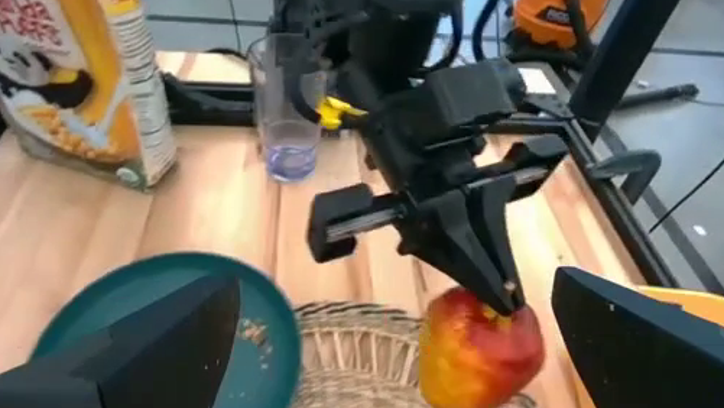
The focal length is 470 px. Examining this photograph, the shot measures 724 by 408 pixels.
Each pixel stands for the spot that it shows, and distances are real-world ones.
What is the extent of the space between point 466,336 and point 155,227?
13.58 inches

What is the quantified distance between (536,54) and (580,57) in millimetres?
221

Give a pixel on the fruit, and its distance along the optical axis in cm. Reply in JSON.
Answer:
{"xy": [479, 350], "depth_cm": 26.4}

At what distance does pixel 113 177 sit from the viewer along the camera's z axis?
504mm

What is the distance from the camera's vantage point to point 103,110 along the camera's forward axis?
0.447 m

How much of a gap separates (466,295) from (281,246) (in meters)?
0.241

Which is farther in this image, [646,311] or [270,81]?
[270,81]

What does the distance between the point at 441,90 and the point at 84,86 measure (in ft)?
1.167

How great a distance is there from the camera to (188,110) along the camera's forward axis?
1.919ft

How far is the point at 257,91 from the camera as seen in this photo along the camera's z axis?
46.8 centimetres

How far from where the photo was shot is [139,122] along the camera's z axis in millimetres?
448

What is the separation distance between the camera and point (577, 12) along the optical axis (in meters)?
2.310

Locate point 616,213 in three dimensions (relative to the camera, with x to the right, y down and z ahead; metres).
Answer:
(0.297, 0.011, 0.542)

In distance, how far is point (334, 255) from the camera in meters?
0.296

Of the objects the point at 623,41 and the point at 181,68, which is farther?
the point at 623,41

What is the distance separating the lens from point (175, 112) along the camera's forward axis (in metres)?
0.584

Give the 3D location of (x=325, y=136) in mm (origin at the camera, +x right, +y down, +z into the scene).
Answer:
(-47, -87, 604)

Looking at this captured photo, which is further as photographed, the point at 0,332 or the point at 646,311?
the point at 0,332
